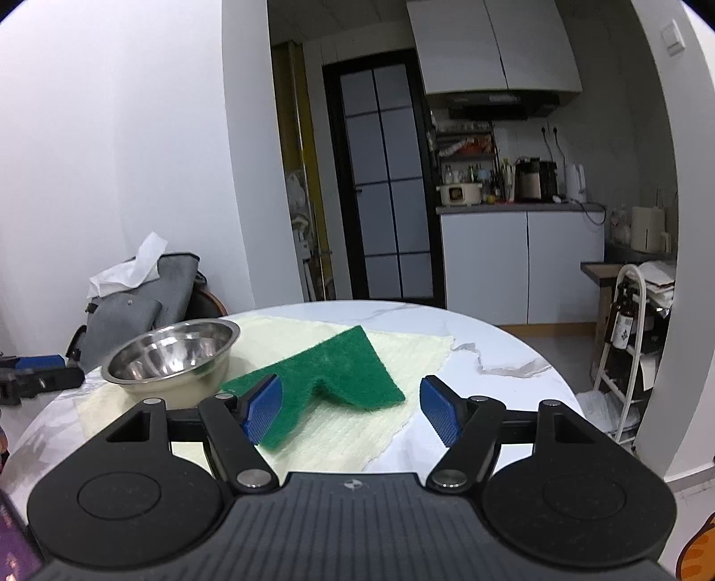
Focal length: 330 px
### 0.4 meters — is the cluttered rack at (626,344) closer than that to the camera? Answer yes or no.
no

### 0.1 meters — is the round white table at (501,353) closer than that to the camera? Answer yes or no.
no

### 0.16 meters — is the pale cloth at (402,353) closer than that to the camera? Answer yes or no.
no

### 3 meters — is the spot at (479,269) closer than that to the camera? Answer yes or no.
yes

### 1.2 meters — is the spot at (296,145) closer than that to the camera? Answer yes or no.
no

### 0.1 meters — is the spot at (378,399) closer than that to the camera? Answer yes or no.
no

### Need the farther of the spot at (354,279) and the spot at (424,454) from the camera.
Looks like the spot at (354,279).

### depth of the spot at (292,186)
About 2.06 meters.

